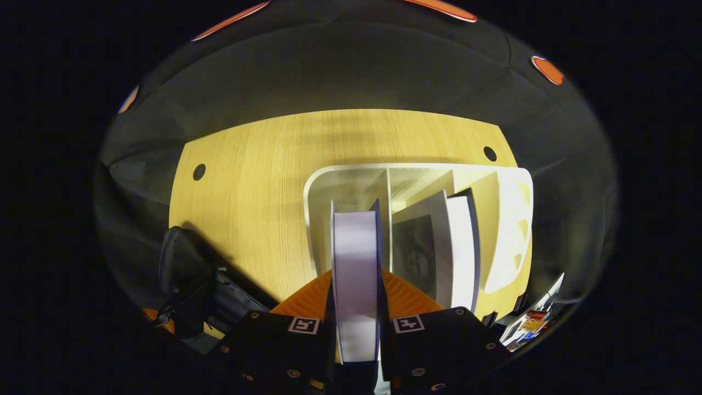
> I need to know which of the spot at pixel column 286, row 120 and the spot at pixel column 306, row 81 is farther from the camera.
the spot at pixel column 286, row 120
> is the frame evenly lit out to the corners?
No, the corners are black.
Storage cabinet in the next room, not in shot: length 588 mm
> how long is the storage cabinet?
588 mm
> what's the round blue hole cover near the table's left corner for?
It's black, not blue.
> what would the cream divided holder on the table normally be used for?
It's for keeping books, files or similar items upright and sorted.
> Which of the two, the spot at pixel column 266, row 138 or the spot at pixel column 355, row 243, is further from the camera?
the spot at pixel column 266, row 138
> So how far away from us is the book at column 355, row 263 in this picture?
roughly 12.4 centimeters
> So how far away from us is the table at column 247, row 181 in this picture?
roughly 36.1 centimeters
